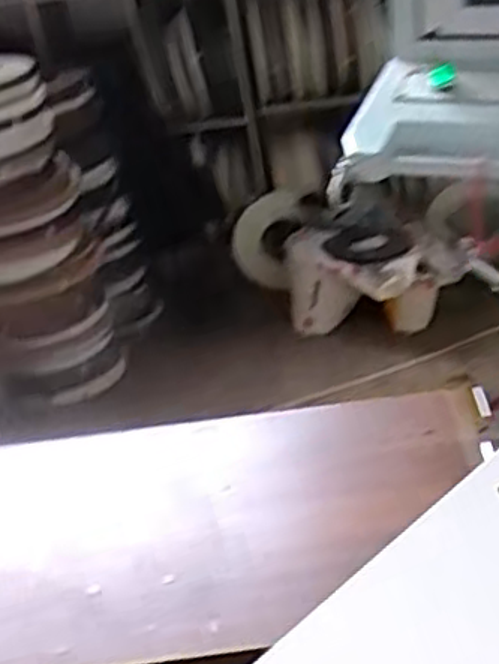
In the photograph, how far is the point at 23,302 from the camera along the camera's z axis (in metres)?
2.897

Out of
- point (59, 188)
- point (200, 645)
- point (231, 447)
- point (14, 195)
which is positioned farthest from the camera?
point (59, 188)

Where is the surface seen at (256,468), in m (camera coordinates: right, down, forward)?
(0.010, 0.154, 0.985)

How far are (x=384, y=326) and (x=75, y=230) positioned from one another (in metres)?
1.045

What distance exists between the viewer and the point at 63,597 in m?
0.884

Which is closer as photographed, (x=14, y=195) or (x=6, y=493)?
(x=6, y=493)

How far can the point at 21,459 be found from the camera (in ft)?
3.490

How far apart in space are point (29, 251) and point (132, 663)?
2038 mm

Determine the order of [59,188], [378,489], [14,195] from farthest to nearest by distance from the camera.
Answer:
[59,188], [14,195], [378,489]

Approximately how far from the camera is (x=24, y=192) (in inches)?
98.15

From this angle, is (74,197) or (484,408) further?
(74,197)

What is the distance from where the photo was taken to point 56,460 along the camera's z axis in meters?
1.049

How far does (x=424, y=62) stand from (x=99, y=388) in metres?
1.900

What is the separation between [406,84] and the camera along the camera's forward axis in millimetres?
1133

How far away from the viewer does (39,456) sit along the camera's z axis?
106.2cm

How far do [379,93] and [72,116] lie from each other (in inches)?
68.36

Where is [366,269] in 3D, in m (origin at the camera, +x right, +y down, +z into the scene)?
(0.387, -0.208, 2.827)

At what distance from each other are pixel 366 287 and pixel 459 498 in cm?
210.9

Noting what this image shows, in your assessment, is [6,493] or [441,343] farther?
[441,343]

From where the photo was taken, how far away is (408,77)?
1148 millimetres

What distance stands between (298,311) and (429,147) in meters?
1.885

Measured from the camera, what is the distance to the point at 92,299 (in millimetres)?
2873

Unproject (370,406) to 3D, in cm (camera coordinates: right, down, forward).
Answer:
(15.0, 9.2, 105.7)
